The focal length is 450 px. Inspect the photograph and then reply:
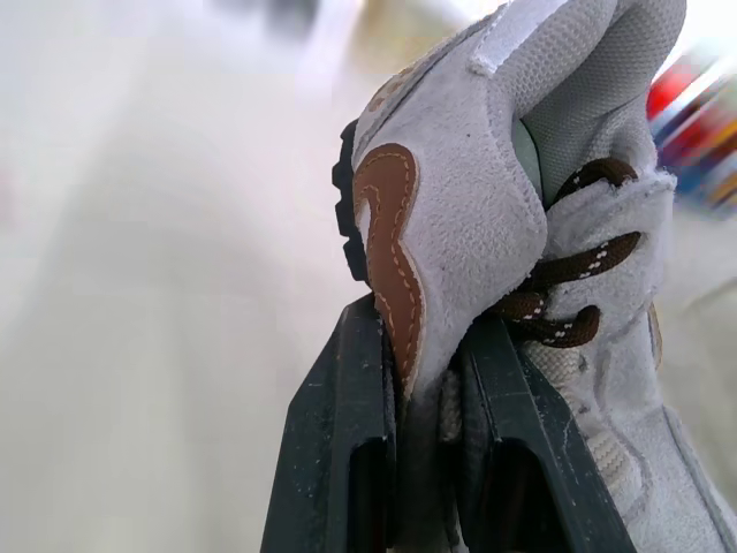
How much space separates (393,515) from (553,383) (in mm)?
34

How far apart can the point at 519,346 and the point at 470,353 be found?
0.041ft

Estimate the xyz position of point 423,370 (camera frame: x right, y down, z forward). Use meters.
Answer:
(0.008, 0.014, 0.066)

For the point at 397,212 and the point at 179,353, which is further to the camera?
the point at 179,353

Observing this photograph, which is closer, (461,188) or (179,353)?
(461,188)

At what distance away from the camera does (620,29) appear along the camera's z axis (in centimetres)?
7.8

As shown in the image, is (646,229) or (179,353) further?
(179,353)

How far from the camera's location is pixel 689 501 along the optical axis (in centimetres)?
8.3

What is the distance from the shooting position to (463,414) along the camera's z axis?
0.07 m

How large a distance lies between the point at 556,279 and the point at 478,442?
1.16 inches

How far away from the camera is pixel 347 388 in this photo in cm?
6.1

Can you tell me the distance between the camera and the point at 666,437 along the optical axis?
0.09 m

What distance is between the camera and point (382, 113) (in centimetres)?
8.5

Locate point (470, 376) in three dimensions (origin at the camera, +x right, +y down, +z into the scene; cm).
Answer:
(1.4, 1.5, 6.5)

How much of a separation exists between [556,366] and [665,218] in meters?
0.03

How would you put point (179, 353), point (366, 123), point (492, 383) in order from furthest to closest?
point (179, 353) → point (366, 123) → point (492, 383)

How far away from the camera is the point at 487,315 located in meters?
0.07

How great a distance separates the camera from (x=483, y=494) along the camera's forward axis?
0.202 ft

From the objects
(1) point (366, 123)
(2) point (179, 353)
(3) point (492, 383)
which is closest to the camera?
(3) point (492, 383)

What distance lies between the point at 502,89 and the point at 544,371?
46 millimetres

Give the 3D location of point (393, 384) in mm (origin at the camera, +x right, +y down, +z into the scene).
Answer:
(3, 17, 68)

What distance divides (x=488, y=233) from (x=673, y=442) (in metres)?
0.06

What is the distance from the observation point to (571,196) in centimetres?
7.9
